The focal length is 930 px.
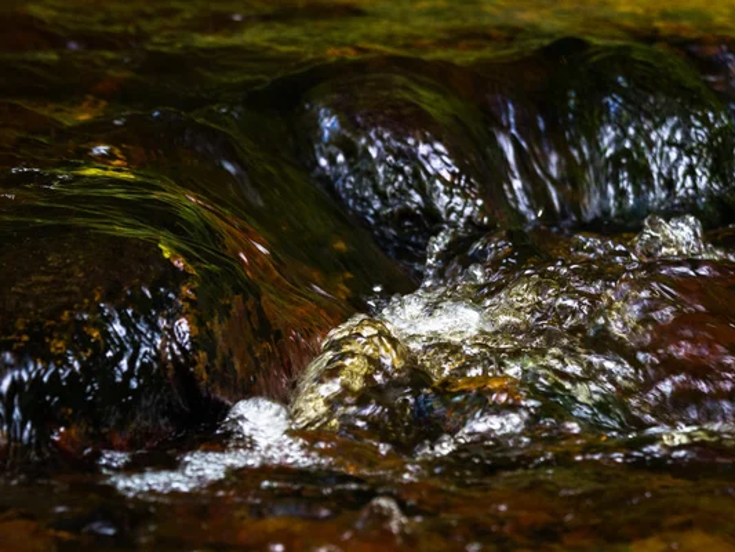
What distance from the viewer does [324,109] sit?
475cm

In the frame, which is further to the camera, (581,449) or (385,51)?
(385,51)

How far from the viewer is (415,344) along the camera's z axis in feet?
10.3

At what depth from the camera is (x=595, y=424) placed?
256 centimetres

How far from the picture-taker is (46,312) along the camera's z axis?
2.31 metres

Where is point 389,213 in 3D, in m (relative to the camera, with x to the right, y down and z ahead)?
(0.11, -0.30, 4.53)

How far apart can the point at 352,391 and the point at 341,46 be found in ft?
12.4

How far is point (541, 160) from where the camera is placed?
524 centimetres

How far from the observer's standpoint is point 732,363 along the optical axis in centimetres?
302

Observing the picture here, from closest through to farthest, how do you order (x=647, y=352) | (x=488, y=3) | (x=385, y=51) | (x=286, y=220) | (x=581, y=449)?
(x=581, y=449)
(x=647, y=352)
(x=286, y=220)
(x=385, y=51)
(x=488, y=3)

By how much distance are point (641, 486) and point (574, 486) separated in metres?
0.15

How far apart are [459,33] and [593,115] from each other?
1506mm

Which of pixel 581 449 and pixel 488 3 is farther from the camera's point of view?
pixel 488 3

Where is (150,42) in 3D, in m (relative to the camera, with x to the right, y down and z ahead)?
(-1.37, -1.48, 5.89)

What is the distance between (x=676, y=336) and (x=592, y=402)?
0.60 m

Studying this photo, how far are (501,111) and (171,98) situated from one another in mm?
1827

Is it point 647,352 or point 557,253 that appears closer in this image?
point 647,352

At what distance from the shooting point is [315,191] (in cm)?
438

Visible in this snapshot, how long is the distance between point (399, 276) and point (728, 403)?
1.70 meters

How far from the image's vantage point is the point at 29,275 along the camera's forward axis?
2413 mm

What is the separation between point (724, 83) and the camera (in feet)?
20.1

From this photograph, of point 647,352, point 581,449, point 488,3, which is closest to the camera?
point 581,449

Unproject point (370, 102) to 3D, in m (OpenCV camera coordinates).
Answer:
(0.01, -0.88, 4.73)
